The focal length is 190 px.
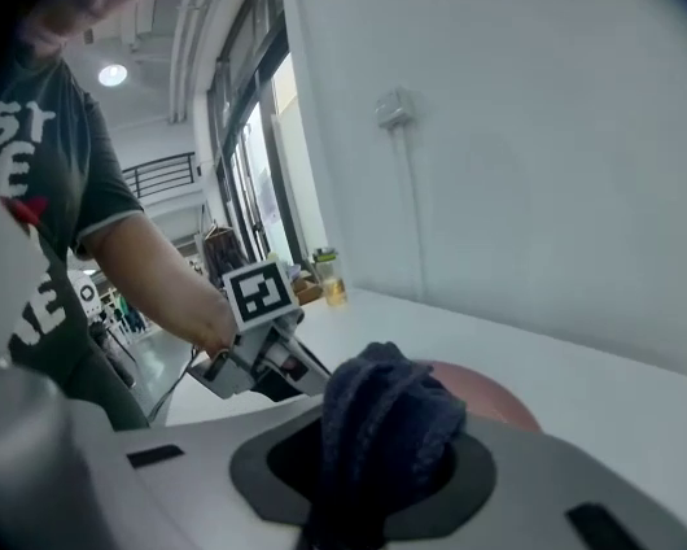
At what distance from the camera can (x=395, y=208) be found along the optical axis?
0.509 meters

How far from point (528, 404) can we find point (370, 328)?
32.6cm

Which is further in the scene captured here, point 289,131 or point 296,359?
point 289,131

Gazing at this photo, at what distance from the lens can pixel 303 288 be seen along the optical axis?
0.764 meters

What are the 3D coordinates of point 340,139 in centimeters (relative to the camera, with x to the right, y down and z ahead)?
(-2.0, -43.6, 57.5)

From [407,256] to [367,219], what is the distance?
0.173 m

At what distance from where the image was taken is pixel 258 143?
5.412 feet

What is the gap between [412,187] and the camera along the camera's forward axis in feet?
1.483

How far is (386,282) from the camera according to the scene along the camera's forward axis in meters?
0.612

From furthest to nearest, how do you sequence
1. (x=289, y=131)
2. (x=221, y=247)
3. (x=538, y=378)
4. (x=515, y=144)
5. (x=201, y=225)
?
1. (x=201, y=225)
2. (x=221, y=247)
3. (x=289, y=131)
4. (x=515, y=144)
5. (x=538, y=378)

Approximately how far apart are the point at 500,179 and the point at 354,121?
17.52 inches

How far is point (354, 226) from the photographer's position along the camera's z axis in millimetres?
643

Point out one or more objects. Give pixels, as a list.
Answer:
- cloth (386,411)

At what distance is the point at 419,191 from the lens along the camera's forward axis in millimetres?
442

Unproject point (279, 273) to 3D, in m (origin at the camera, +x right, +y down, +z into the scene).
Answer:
(-0.067, -0.003, 0.202)

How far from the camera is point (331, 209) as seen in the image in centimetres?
67.4

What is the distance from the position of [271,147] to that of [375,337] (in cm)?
172.5

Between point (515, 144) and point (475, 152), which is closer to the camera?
point (515, 144)
